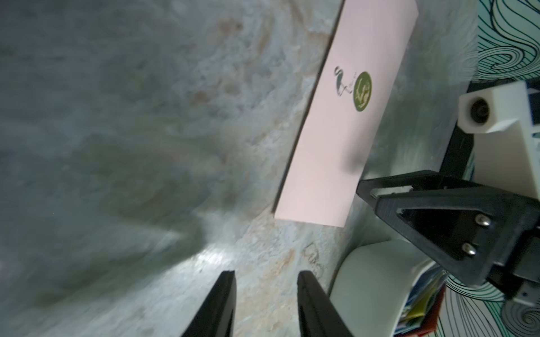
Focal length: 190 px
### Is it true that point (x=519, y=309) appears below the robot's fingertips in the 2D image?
yes

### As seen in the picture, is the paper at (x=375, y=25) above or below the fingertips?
above

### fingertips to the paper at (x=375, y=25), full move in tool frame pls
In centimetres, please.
right 9.1; up 11.9; forward 12.9

